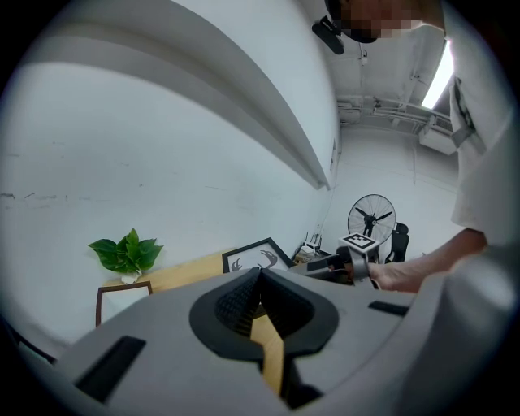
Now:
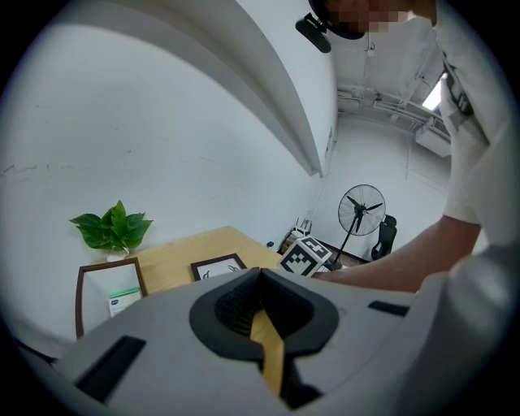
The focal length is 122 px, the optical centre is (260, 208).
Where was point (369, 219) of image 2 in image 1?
[379, 229]
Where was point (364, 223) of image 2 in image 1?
[375, 233]
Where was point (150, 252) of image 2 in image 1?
[161, 273]
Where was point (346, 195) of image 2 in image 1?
[354, 207]
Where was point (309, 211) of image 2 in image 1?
[319, 225]
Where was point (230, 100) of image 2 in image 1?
[230, 129]
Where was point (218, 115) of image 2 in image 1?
[220, 146]
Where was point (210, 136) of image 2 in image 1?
[213, 165]
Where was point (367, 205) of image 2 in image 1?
[377, 215]
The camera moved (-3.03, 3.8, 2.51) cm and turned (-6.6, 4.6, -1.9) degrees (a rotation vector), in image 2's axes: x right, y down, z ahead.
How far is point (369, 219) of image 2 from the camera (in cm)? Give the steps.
Match in image 1: (379, 229)
Lens distortion: too large to triangulate
Depth ≈ 155.1 cm
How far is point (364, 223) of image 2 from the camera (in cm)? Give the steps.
Match in image 1: (375, 233)
Lens distortion: too large to triangulate
Depth ≈ 159.4 cm
